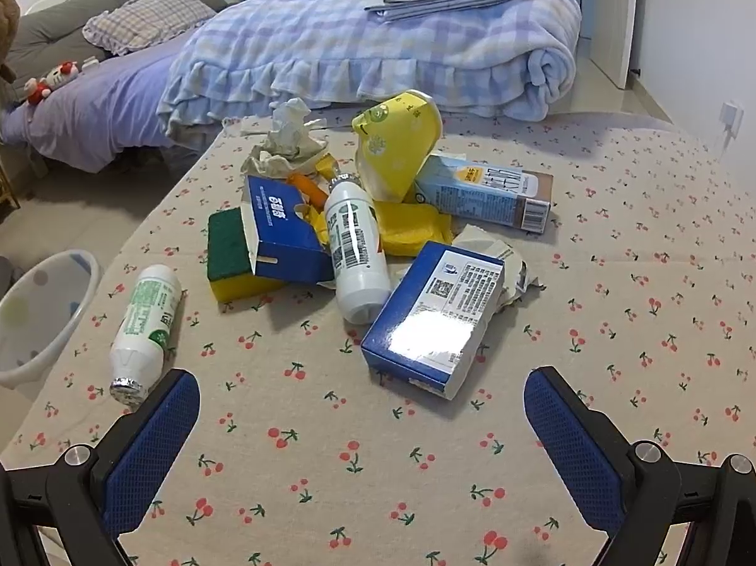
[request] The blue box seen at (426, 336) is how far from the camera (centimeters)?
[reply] 21.4 centimeters
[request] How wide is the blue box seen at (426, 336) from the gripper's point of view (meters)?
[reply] 0.061 meters
